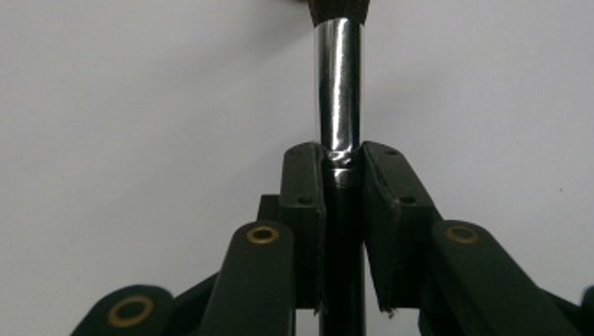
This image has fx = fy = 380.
**Question:** Is point column 492, row 85 nearer the camera than point column 90, row 329, or is it the reverse?
**Answer:** point column 90, row 329

**Question:** How much further away from here is point column 512, row 104 than point column 448, row 280, in centimetres? Digits only.
**Answer:** 12.8

**Question:** what is distance of point column 258, row 104 to the camera
In centimetres, please. Digits only.
**Answer:** 19.8

